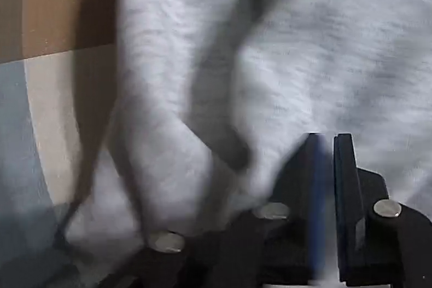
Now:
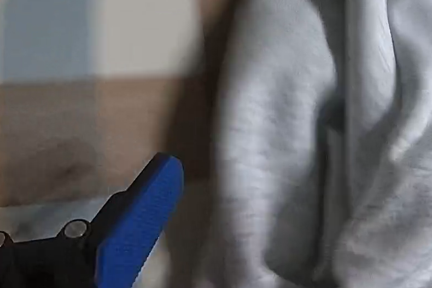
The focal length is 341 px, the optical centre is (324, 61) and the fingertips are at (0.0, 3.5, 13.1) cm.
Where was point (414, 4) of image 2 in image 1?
out of view
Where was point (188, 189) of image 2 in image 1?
[106, 50]
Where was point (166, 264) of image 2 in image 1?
[74, 154]
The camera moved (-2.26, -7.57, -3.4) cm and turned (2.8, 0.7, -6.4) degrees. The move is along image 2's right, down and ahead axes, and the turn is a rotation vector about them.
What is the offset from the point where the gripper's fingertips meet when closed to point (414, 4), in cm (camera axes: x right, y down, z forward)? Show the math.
Match in image 1: out of view, so can't triangulate
Depth ≈ 18.8 cm
Right of the camera ≈ 5.1 cm
Down from the camera ≈ -3.3 cm
From the fingertips = (right, down, depth) - fingertips = (5.1, -3.3, 18.8) - (0.0, 3.5, 13.1) = (5.1, -6.8, 5.7) cm
Between the fingers? no
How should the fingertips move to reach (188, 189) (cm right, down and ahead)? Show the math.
Match in image 1: (106, 50)
Lens distortion: too large to triangulate
Depth ≈ 15.6 cm
Right of the camera ≈ -7.0 cm
Down from the camera ≈ 6.5 cm
From the fingertips = (right, down, depth) - fingertips = (-7.0, 6.5, 15.6) - (0.0, 3.5, 13.1) = (-7.0, 3.0, 2.5) cm
Between the fingers? no
